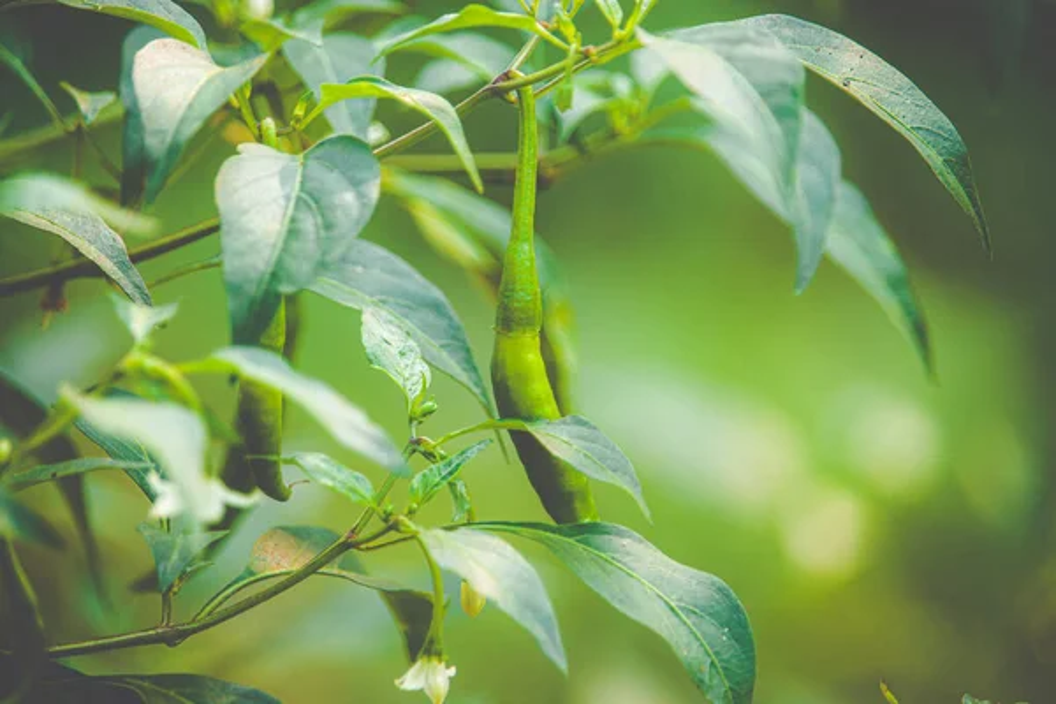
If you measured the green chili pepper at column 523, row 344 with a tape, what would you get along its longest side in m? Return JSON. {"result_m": 0.097}
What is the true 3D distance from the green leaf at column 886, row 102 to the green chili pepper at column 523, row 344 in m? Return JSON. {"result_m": 0.095}
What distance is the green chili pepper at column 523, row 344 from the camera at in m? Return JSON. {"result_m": 0.314}
